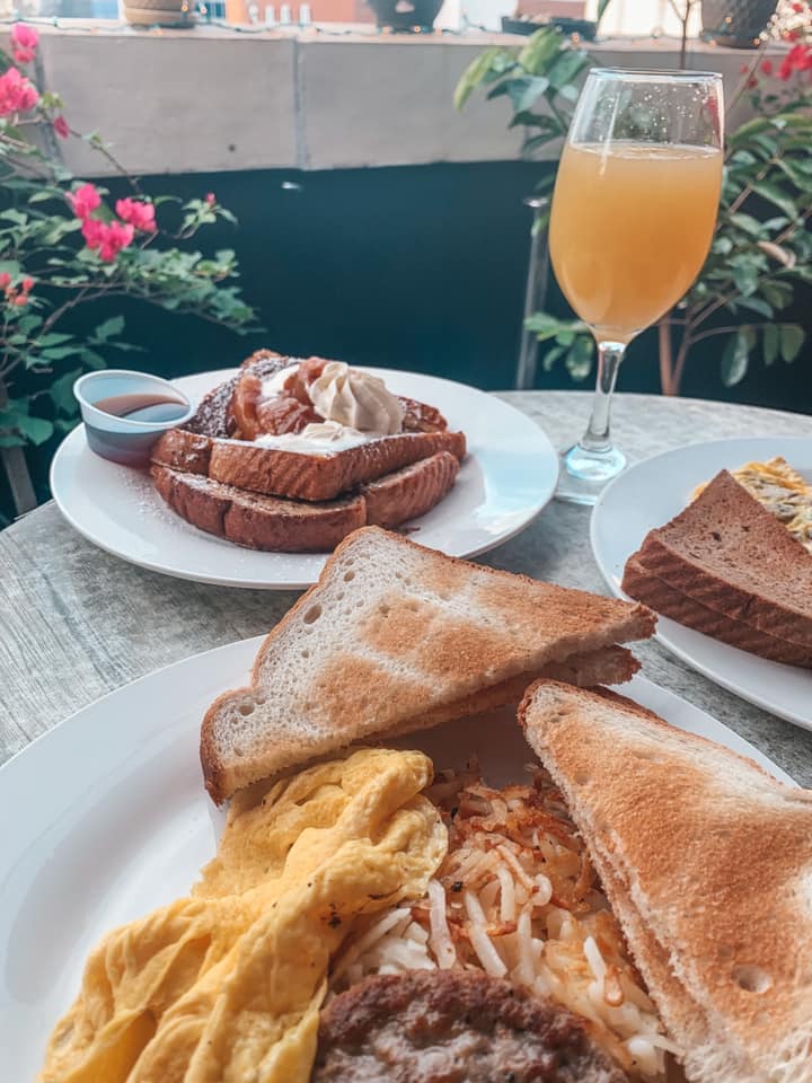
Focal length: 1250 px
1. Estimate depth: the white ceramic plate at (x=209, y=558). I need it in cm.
52.2 centimeters
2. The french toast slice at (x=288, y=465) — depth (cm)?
55.9 centimeters
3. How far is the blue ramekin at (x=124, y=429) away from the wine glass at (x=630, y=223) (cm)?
25.4 centimeters
